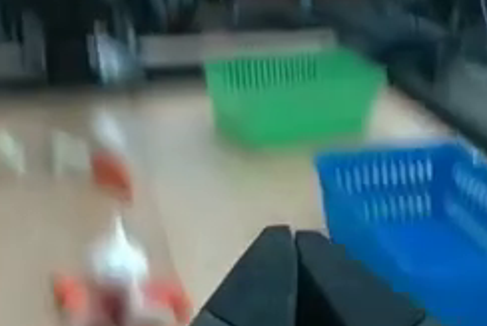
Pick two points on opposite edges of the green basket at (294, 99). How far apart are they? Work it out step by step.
Actual size: about 15.7 cm
Edges: (214, 105), (378, 89)
Size in the image = sqrt((378 - 214)^2 + (105 - 89)^2) = 165 px
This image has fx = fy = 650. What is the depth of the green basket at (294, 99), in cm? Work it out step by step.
Depth = focal length * actual size / size in the image = 650 * 15.7 / 165 = 61.8 cm
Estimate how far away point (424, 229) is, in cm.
46.3
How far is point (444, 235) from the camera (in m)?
0.46
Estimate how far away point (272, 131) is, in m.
0.59
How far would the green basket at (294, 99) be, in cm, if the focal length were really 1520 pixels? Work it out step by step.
Depth = focal length * actual size / size in the image = 1520 * 15.7 / 165 = 144.6 cm
